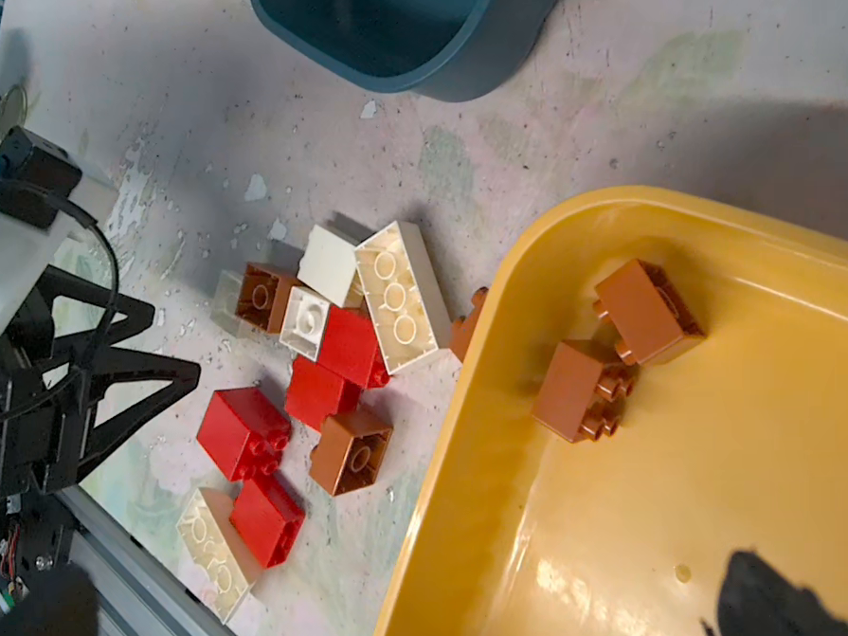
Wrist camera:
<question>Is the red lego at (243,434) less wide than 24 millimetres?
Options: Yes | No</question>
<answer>No</answer>
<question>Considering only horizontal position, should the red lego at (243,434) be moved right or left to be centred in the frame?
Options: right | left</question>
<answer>right</answer>
